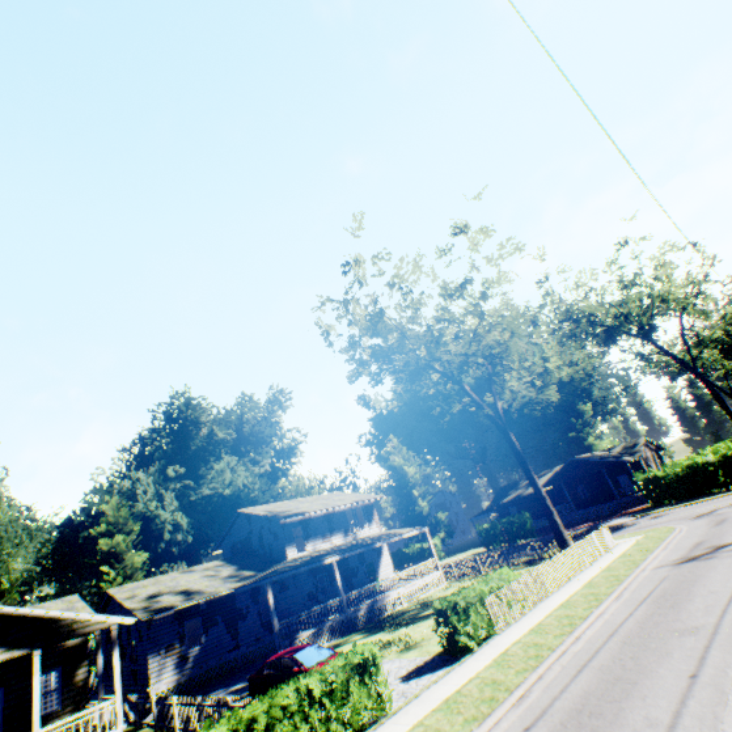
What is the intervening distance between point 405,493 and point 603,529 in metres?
38.5

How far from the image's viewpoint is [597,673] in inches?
414

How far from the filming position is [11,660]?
17385 mm

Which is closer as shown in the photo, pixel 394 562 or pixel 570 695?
pixel 570 695

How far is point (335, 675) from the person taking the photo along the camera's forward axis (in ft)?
36.6

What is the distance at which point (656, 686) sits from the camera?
9.08 metres

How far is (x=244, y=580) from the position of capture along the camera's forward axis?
27.1 meters

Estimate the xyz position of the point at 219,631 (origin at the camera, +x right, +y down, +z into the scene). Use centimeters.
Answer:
(-907, 1641, 2538)

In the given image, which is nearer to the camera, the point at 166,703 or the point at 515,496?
the point at 166,703

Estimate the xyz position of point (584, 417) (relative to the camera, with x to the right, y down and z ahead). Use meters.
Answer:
(37.53, 9.05, 73.87)

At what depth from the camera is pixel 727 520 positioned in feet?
77.4

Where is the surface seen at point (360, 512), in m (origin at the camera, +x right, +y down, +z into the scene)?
(-0.58, 13.31, 37.67)

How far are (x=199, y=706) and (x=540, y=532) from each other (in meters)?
45.4

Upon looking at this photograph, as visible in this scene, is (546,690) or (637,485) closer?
(546,690)

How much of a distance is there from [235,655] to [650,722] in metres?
24.7

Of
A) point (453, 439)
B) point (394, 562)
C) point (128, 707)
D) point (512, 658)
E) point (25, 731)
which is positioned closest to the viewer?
point (512, 658)

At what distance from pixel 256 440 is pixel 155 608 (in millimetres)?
29629

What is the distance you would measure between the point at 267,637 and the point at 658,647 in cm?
2369

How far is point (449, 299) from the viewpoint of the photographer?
26461mm

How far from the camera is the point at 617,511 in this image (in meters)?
45.6

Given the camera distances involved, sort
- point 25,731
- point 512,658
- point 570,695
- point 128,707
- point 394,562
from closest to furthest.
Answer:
1. point 570,695
2. point 512,658
3. point 25,731
4. point 128,707
5. point 394,562

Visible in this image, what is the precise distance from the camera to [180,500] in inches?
1896

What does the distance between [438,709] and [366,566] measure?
25277mm
